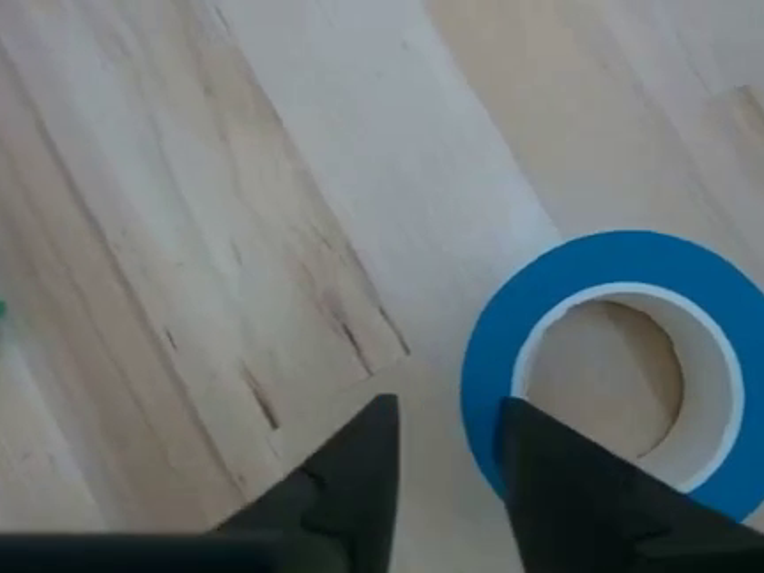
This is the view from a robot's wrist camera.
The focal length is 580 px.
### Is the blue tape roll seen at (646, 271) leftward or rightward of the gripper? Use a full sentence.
Compared with the jaws, the blue tape roll seen at (646, 271) is off to the right.

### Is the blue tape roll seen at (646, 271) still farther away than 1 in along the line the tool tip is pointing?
No

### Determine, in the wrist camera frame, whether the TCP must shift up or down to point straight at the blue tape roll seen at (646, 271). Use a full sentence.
In the wrist camera image, pointing straight at the blue tape roll seen at (646, 271) requires the gripper to move up.

